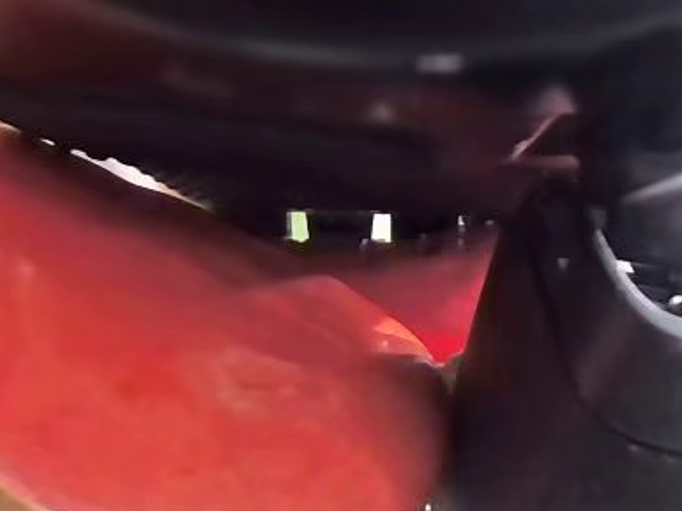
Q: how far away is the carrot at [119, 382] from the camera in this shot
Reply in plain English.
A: That's 0.065 meters.
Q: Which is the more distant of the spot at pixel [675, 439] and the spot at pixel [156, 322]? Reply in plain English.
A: I'd go with the spot at pixel [156, 322].
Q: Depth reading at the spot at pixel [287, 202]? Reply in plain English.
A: It's about 0.075 meters away.
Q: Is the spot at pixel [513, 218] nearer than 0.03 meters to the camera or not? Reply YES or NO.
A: NO
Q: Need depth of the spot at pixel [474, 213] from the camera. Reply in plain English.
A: The camera is 0.071 meters from the spot at pixel [474, 213].
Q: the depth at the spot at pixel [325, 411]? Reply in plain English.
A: That's 0.063 meters.
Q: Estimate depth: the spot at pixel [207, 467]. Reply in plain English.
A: Its depth is about 0.064 meters.
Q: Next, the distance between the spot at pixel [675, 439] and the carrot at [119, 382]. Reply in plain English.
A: Straight line: 0.061 meters.
